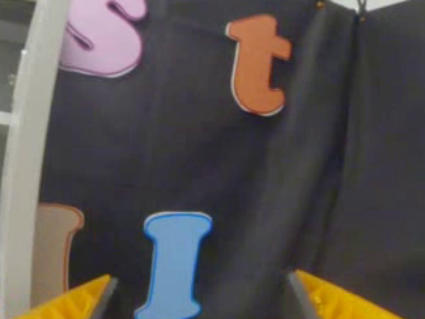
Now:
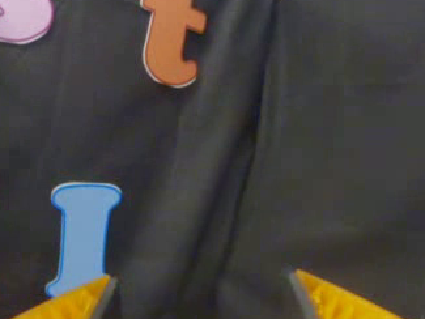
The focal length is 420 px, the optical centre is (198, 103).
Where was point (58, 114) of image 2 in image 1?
[150, 144]
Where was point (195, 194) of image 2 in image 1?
[285, 220]
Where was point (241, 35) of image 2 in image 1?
[325, 61]
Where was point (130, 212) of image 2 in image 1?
[220, 240]
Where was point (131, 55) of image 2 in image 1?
[219, 85]
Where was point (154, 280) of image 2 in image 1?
[241, 306]
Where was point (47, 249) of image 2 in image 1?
[138, 277]
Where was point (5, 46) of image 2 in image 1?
[97, 79]
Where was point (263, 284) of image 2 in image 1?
hidden
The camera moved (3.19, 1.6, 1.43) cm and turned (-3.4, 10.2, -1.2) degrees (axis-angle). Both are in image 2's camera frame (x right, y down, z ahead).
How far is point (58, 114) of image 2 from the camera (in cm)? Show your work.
In image 1: (150, 144)
Lens distortion: too large to triangulate
Depth ~ 79.6 cm
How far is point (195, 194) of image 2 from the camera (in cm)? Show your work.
In image 1: (285, 220)
Lens distortion: too large to triangulate
Depth ~ 92.4 cm
